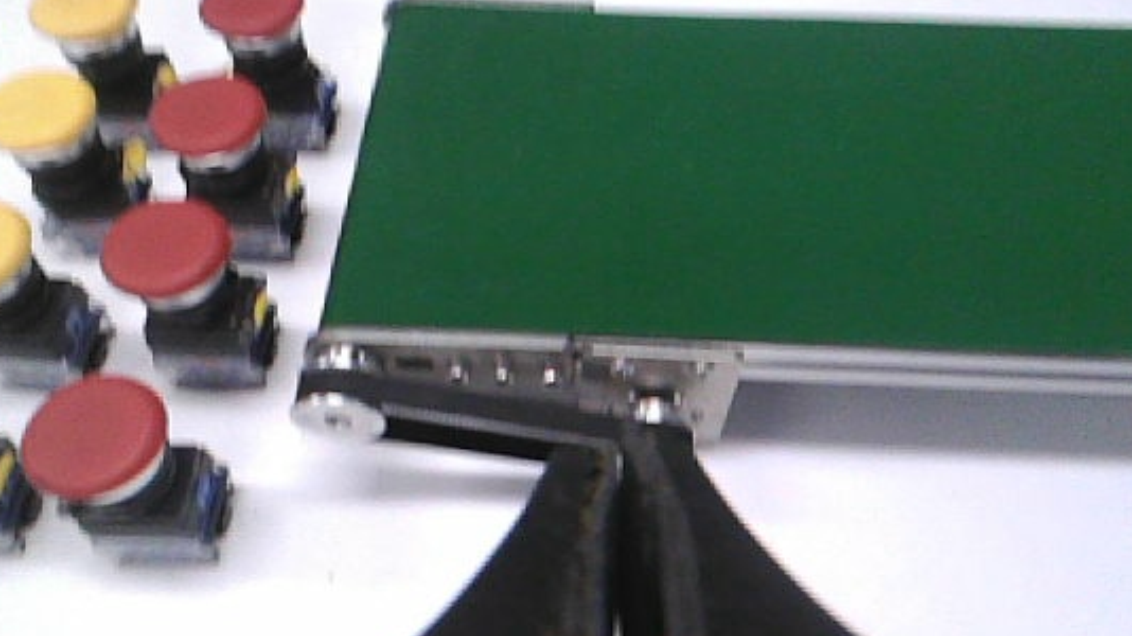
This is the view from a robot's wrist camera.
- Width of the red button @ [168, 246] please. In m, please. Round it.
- Around 0.04 m.
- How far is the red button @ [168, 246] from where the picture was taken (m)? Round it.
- Around 0.32 m.
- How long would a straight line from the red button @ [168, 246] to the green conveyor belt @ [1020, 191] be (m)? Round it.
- Around 0.27 m.
